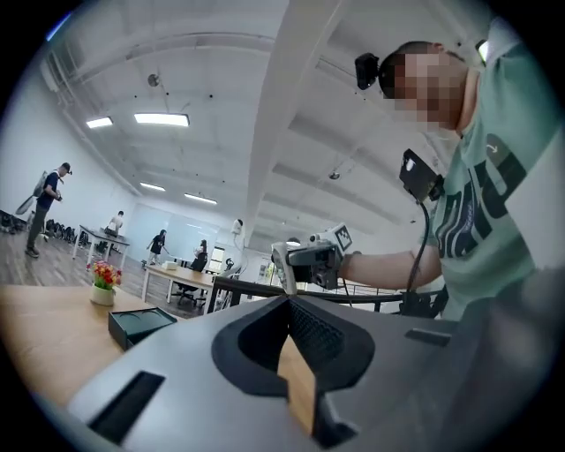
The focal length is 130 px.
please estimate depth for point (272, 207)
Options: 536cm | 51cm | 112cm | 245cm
536cm
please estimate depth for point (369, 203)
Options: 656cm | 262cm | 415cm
415cm
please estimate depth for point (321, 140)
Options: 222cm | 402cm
222cm
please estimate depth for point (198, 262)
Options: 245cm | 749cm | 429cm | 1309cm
245cm
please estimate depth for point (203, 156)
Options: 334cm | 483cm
334cm
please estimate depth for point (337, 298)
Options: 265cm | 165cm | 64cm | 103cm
103cm
